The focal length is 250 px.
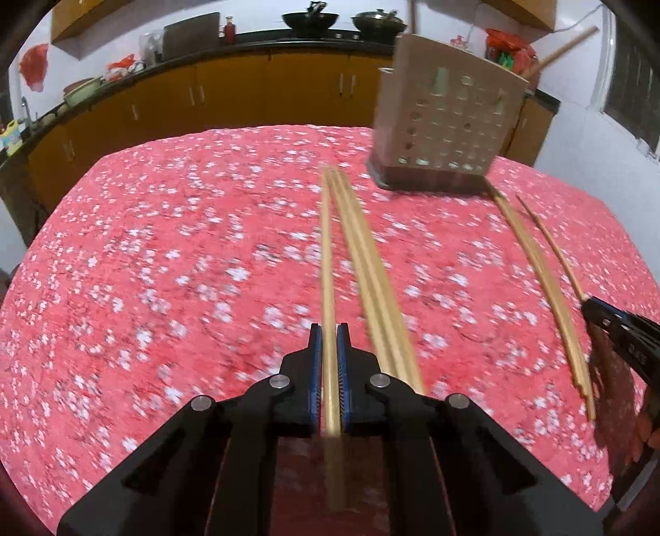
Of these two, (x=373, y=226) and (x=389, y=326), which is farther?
(x=373, y=226)

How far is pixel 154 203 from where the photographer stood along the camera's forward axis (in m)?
0.195

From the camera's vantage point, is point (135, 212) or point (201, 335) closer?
point (201, 335)

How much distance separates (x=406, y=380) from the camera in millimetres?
112

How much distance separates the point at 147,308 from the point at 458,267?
0.698ft

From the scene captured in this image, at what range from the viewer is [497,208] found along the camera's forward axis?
0.229 meters

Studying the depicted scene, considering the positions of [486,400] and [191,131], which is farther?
[191,131]

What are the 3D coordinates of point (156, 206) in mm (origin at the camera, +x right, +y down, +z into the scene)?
(-160, -57, 192)

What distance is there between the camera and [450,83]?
142 millimetres

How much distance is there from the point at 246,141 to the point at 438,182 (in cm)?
22.8

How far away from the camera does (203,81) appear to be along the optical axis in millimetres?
890

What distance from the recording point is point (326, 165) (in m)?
0.243

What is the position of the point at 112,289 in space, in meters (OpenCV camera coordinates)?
(-0.156, 0.015, 0.134)

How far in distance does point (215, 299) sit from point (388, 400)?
4.47 inches

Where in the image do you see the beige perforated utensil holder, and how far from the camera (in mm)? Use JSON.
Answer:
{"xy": [446, 123], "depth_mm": 174}

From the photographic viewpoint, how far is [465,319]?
0.461ft

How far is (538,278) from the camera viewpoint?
16.6 centimetres

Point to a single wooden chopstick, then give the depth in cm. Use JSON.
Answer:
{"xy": [327, 264], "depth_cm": 15.9}

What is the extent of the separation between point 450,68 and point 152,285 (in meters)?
0.265
